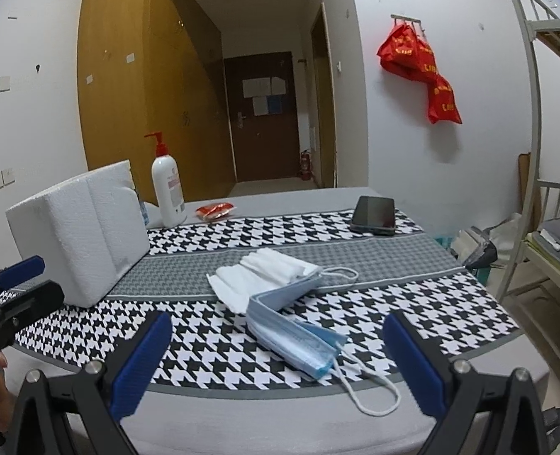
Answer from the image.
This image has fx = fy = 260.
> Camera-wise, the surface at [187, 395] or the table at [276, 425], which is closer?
table at [276, 425]
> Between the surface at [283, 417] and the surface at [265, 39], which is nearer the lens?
surface at [283, 417]
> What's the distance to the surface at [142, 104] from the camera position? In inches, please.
50.4
